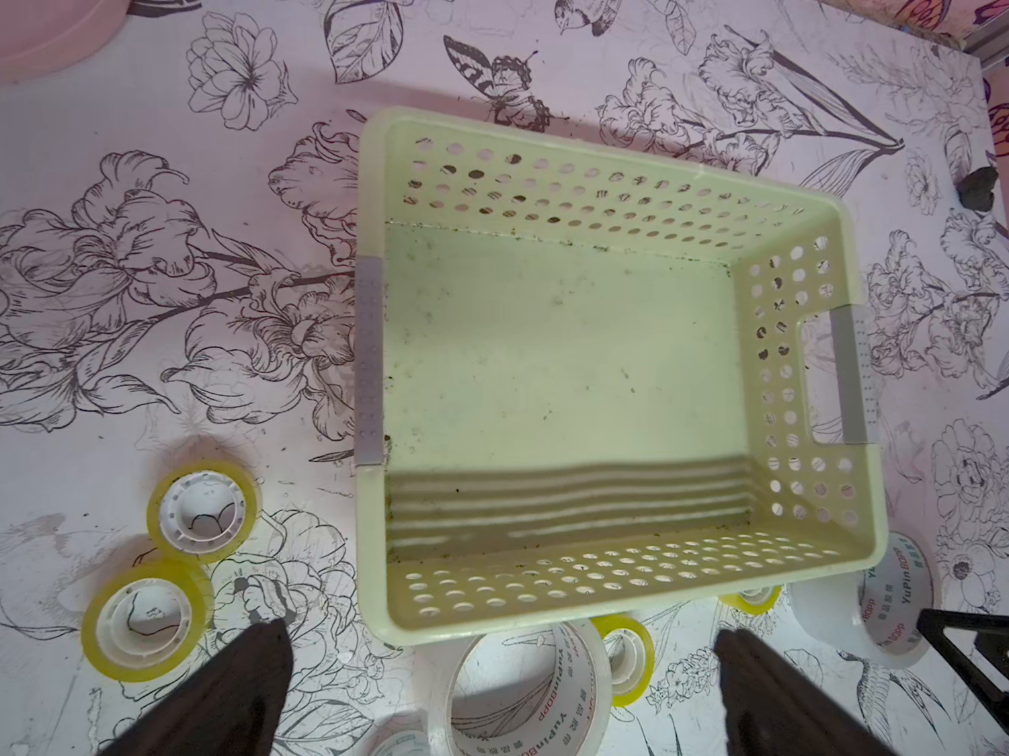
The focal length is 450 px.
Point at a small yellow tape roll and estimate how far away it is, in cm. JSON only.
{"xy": [149, 614], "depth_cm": 21.8}
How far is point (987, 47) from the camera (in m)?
0.521
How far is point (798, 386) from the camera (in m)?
0.298
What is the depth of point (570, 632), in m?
0.250
